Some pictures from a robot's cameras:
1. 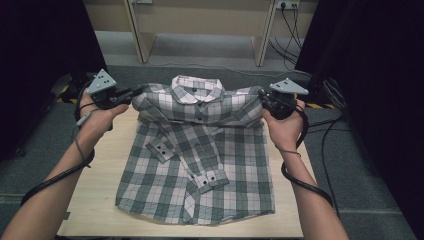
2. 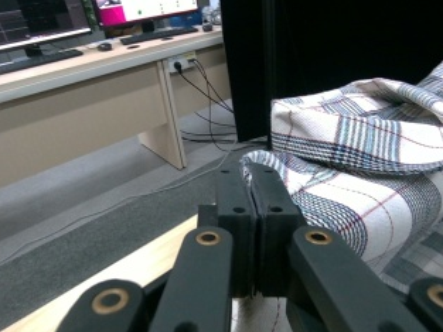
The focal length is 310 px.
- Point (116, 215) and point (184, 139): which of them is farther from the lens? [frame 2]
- point (184, 139)
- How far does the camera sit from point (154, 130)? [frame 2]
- around 1.99 meters
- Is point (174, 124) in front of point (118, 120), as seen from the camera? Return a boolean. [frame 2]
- false
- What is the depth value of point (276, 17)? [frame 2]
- around 1.39 meters
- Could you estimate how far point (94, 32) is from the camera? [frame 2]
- around 1.71 meters
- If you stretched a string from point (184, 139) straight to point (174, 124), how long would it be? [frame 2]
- around 0.52 meters
